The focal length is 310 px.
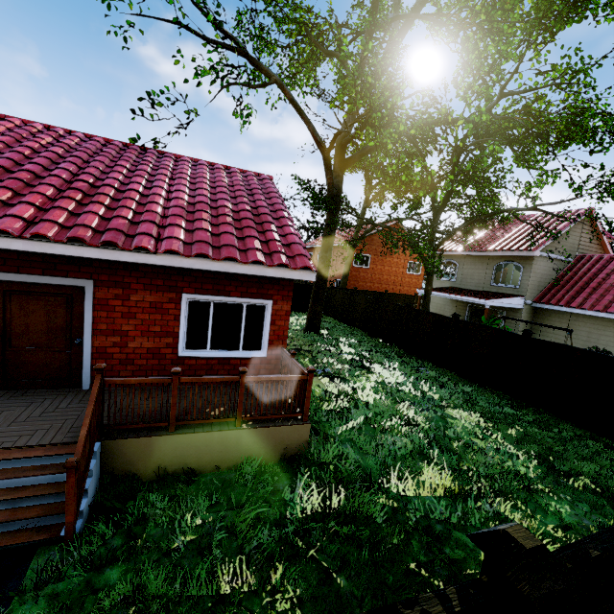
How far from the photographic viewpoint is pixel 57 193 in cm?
636

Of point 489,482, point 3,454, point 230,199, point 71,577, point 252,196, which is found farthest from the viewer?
point 252,196

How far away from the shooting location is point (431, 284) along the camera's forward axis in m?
16.8

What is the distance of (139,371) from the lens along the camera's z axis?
6613 mm

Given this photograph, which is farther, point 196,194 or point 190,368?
point 196,194

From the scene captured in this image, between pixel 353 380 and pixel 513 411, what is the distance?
4.92 metres

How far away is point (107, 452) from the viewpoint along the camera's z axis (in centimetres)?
479

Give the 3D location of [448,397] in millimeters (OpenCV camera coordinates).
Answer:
(4707, 3015, 10211)

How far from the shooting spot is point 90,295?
19.8 feet

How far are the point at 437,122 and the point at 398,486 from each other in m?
16.5

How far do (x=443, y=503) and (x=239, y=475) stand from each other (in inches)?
137

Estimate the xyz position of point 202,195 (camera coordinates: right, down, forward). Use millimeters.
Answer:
(-2776, -2981, 8188)

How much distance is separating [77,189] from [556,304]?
2273 centimetres

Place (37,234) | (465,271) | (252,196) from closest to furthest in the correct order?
1. (37,234)
2. (252,196)
3. (465,271)

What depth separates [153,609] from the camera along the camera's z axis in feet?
10.6

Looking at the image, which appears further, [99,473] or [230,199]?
[230,199]

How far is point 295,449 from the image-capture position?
5980 millimetres

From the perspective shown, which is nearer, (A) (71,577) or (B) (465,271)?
(A) (71,577)

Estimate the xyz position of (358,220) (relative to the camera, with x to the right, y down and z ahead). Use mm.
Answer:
(5000, -8458, 29906)

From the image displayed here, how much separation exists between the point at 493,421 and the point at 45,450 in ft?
32.6

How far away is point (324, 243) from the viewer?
17.5 m

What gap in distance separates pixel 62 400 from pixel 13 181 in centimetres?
440

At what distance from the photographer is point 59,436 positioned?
15.4 ft
